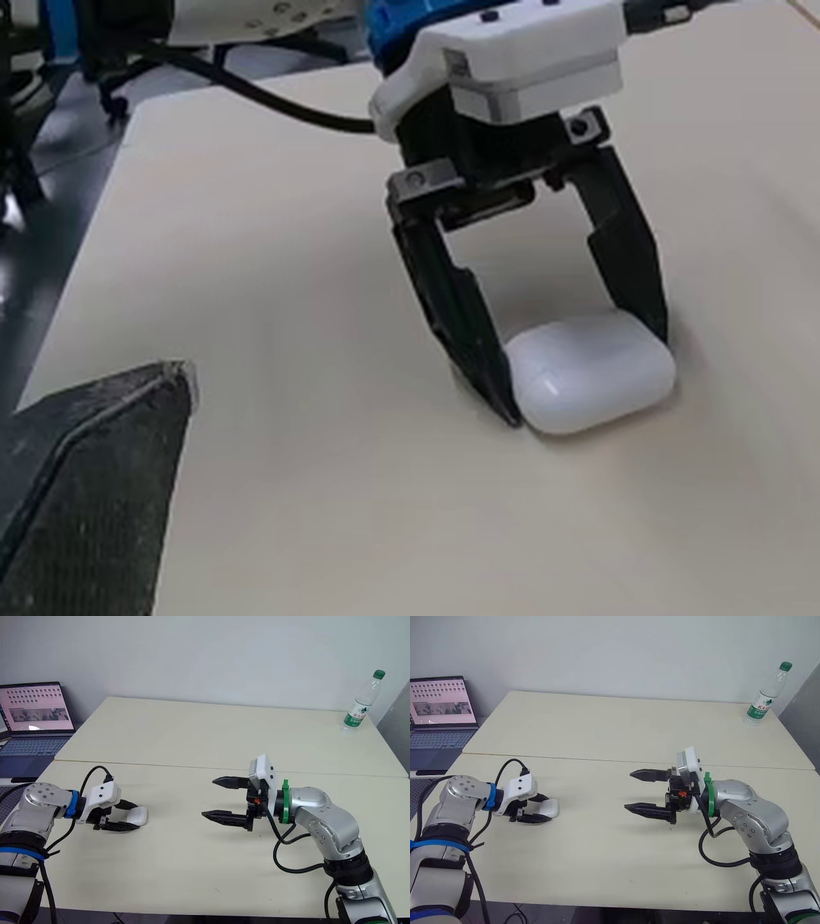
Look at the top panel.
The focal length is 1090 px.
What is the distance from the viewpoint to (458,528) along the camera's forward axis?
1.003 ft

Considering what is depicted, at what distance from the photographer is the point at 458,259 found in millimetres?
430

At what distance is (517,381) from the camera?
34.2cm

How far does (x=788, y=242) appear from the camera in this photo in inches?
15.96

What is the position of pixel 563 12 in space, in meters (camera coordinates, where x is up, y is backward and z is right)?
(0.080, -0.288, 0.041)

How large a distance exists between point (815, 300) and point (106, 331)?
0.865 ft

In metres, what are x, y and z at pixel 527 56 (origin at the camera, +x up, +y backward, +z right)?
(0.067, -0.285, 0.031)

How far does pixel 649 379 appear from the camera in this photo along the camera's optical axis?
0.34m

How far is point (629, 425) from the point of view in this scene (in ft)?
1.08

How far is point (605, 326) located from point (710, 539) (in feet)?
0.28

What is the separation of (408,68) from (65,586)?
26.3 centimetres

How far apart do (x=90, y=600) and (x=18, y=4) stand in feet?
0.92

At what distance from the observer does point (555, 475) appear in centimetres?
31.8

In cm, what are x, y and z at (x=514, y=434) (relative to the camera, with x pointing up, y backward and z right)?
(-3.9, -33.5, 3.2)

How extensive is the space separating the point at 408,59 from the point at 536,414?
114 millimetres

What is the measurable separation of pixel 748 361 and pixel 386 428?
0.396ft

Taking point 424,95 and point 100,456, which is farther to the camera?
point 424,95

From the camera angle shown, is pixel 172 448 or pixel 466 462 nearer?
pixel 172 448

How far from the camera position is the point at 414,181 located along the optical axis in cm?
34.0

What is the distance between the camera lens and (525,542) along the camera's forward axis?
29.8 cm
